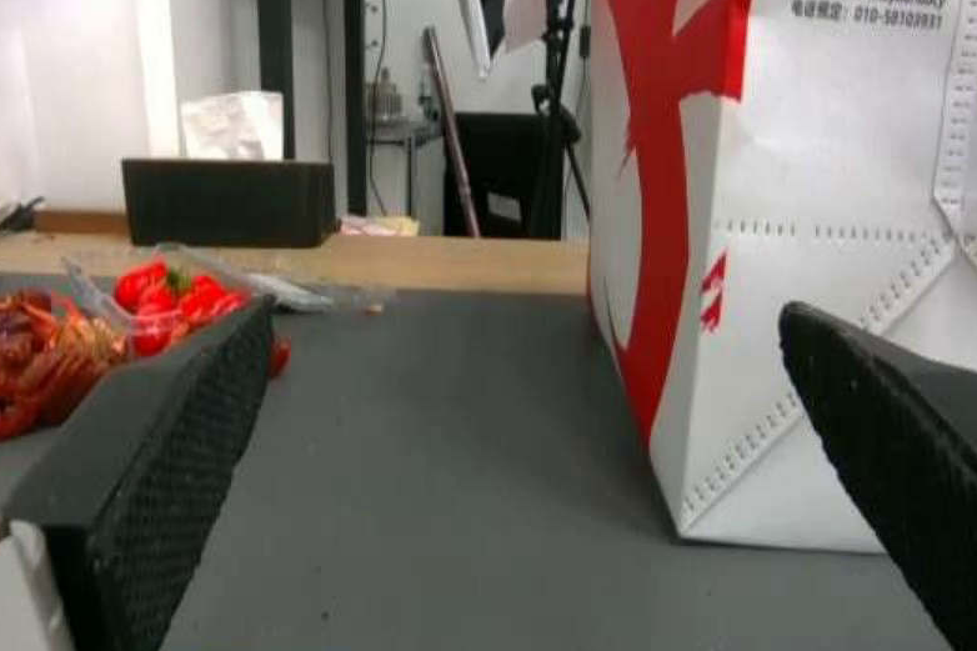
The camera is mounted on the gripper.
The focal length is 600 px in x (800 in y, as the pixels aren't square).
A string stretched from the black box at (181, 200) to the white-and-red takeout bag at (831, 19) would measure 716 millimeters.
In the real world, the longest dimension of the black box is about 251 millimeters.
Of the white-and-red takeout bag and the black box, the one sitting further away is the black box.
